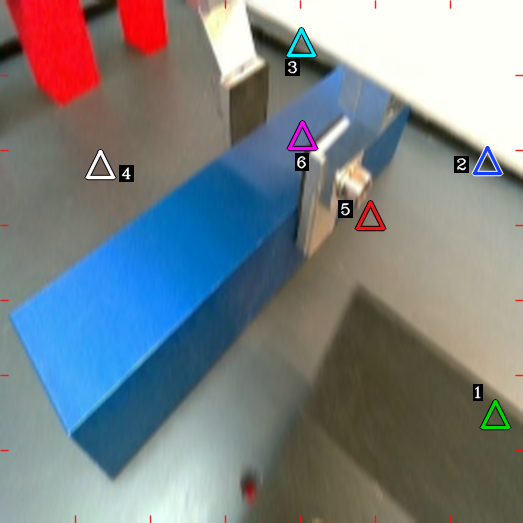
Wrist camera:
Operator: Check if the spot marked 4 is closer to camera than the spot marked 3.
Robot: yes
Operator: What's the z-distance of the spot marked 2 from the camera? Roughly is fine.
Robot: 21 centimetres
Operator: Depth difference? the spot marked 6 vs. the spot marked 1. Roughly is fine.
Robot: 8 centimetres
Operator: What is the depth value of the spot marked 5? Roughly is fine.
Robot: 18 centimetres
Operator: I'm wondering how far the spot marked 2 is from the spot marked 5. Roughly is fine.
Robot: 9 centimetres
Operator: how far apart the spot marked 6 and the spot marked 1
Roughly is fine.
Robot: 12 centimetres
